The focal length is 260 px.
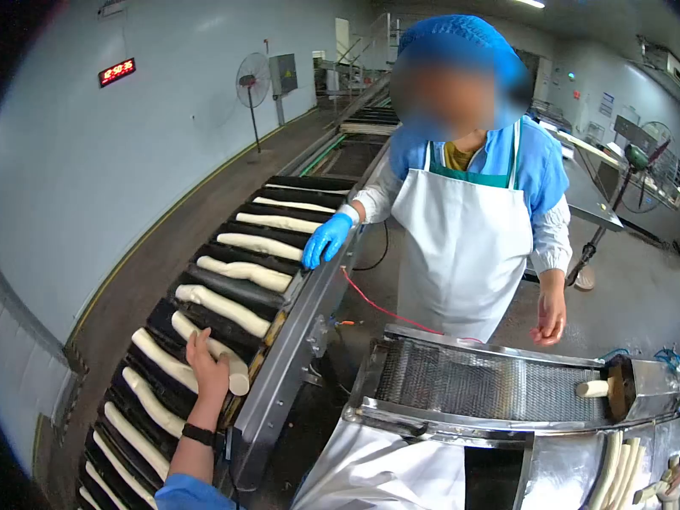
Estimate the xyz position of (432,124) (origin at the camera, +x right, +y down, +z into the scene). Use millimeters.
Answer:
(191, -284, 485)

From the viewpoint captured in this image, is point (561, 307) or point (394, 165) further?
point (394, 165)

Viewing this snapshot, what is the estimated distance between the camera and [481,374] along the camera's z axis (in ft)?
1.670

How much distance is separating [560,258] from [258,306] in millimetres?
720

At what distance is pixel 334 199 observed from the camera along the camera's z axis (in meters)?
0.903

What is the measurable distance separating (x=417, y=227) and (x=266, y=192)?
2.044 ft

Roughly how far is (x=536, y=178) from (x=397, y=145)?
0.340 metres

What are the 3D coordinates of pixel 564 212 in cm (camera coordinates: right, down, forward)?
(53.7, -11.2, 45.3)

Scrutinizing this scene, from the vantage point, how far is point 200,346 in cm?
42.7

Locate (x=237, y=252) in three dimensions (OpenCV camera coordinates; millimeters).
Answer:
(-298, -9, 719)

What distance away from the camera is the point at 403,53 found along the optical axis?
0.411m

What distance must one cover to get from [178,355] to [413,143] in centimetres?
71.0

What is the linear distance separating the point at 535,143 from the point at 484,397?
57.6cm

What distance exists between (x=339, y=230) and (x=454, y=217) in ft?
0.921

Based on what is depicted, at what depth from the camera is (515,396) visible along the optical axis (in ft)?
1.473

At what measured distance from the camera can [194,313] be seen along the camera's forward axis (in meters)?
0.594

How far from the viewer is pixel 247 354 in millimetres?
502

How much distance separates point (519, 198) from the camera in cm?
43.2

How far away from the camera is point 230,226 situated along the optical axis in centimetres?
83.9
